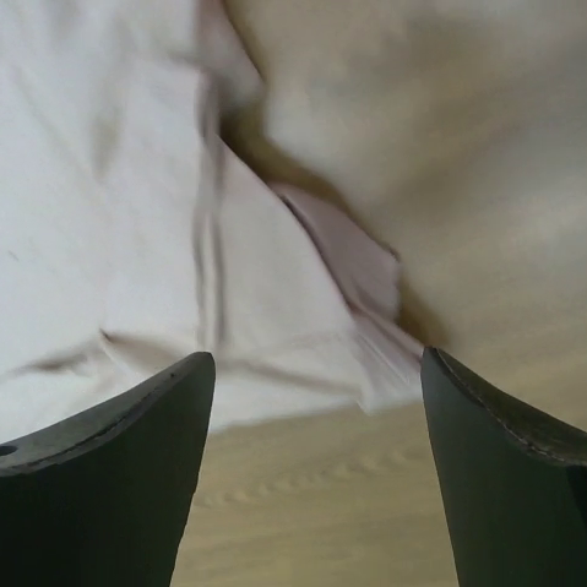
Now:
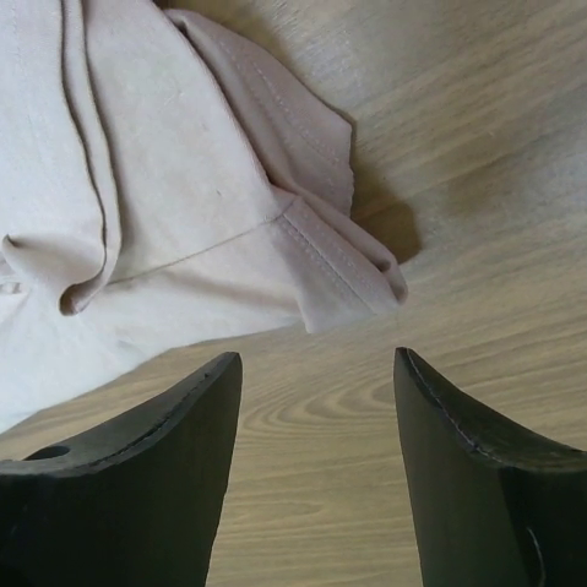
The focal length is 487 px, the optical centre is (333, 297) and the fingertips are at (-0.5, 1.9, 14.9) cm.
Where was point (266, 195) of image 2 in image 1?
[346, 317]
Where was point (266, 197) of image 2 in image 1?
[345, 319]
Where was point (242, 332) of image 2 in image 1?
[304, 410]
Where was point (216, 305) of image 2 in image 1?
[285, 390]
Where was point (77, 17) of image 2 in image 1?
[211, 194]
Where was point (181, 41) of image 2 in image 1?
[287, 212]
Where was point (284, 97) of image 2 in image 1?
[355, 245]
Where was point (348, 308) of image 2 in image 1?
[397, 392]
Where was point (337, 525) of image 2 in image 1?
[367, 567]
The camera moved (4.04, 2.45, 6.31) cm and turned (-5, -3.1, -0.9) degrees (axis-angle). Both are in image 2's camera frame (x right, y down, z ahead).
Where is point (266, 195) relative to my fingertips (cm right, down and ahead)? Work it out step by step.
In image 1: (346, 317)
Lens distortion: small
With the camera's turn undone = (346, 317) rotated by (5, 3.1, 0.9) degrees = (372, 275)
Shift in x = 372 - 266 = 106 px
Pixels from centre = 372 - 333 = 39 px
Depth = (focal length * move right - pixels from centre * move ahead) / shift = (487 * 4.04 - 39 * 6.31) / 106 = (1967.48 - 246.09) / 106 = 1721.39 / 106 = 16.2 cm
Right of the camera = (x - centre x) * depth / focal length = (266 - 333) * 16.2 / 487 = -2.2 cm
Down from the camera = (y - centre y) * depth / focal length = (195 - 297) * 16.2 / 487 = -3.4 cm
Offset = (right, down, depth) - fingertips = (-2.2, -3.4, 16.2) - (-0.5, 1.9, 14.9) = (-1.7, -5.3, 1.3) cm
If I closed now, would that point be between the fingertips? no
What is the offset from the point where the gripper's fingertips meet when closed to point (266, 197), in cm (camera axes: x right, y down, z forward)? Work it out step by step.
In image 1: (345, 319)
Lens distortion: small
With the camera's turn undone = (345, 319) rotated by (5, 3.1, 0.9) degrees = (371, 277)
Shift in x = 371 - 266 = 105 px
Pixels from centre = 371 - 333 = 38 px
Depth = (focal length * move right - pixels from centre * move ahead) / shift = (487 * 4.04 - 38 * 6.31) / 105 = (1967.48 - 239.78) / 105 = 1727.7 / 105 = 16.5 cm
Right of the camera = (x - centre x) * depth / focal length = (266 - 333) * 16.5 / 487 = -2.3 cm
Down from the camera = (y - centre y) * depth / focal length = (197 - 297) * 16.5 / 487 = -3.4 cm
Offset = (right, down, depth) - fingertips = (-2.3, -3.4, 16.5) - (-0.5, 1.9, 14.9) = (-1.8, -5.3, 1.6) cm
If I closed now, would that point be between the fingertips? no
